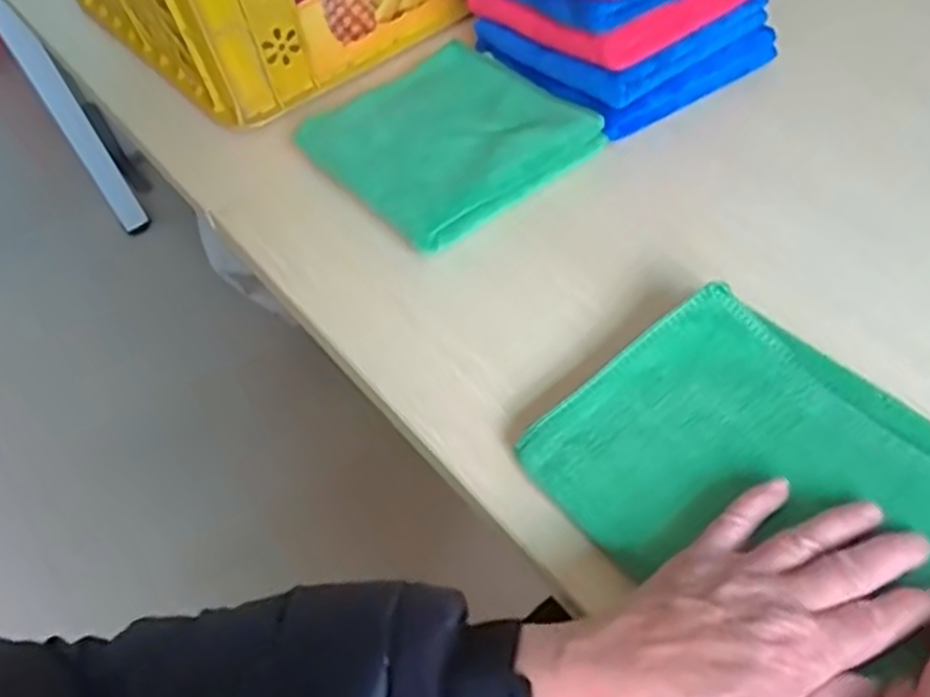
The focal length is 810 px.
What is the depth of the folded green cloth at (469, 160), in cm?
60.4
